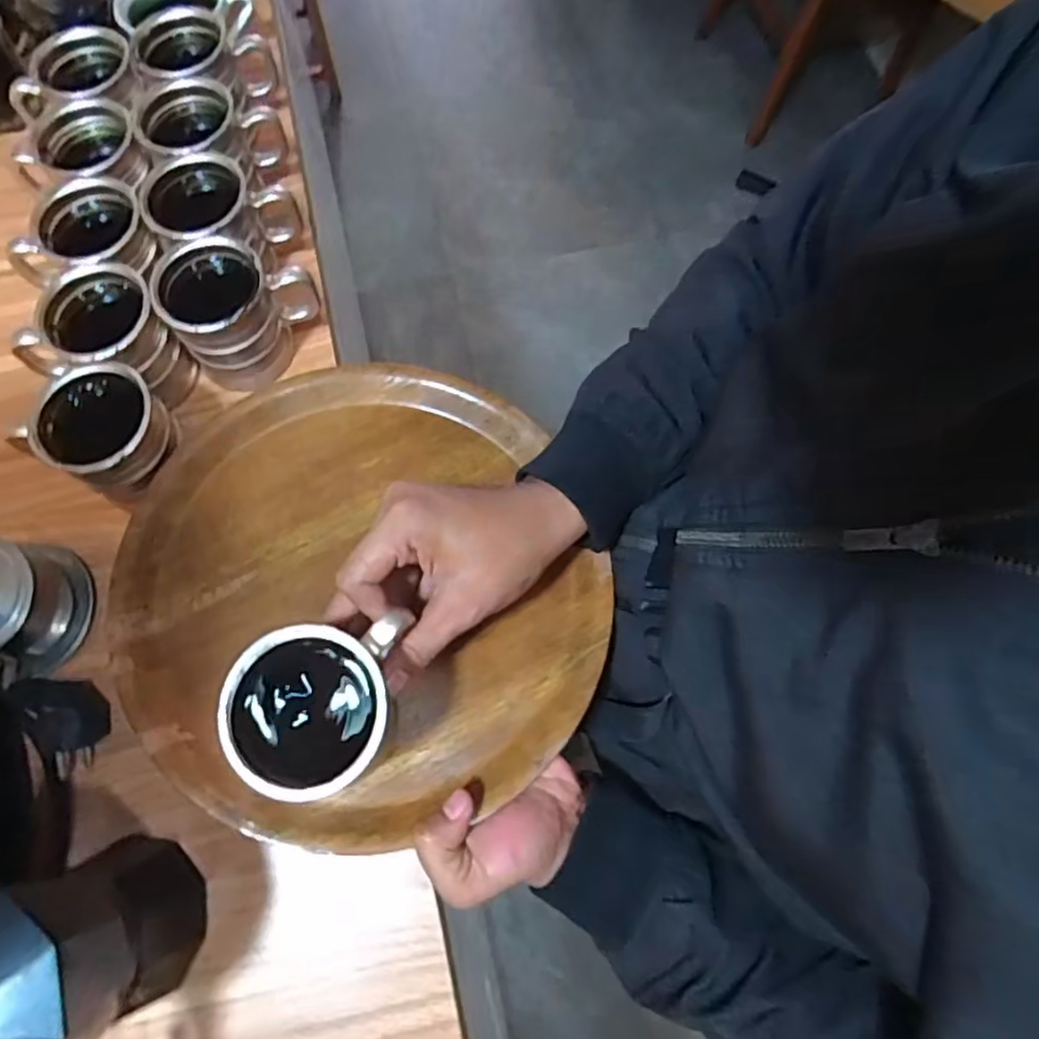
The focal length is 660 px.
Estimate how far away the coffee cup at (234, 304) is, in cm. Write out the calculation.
Edges: (156, 264), (295, 348)
Real size: about 11.7 cm
Apparent size = sqrt((295 - 156)^2 + (348 - 264)^2) = 162 px
Depth = focal length * real size / apparent size = 660 * 11.7 / 162 = 47.7 cm
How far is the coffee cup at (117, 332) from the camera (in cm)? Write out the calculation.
Edges: (18, 337), (196, 382)
Real size: about 13.1 cm
Apparent size = sqrt((196 - 18)^2 + (382 - 337)^2) = 184 px
Depth = focal length * real size / apparent size = 660 * 13.1 / 184 = 47.0 cm
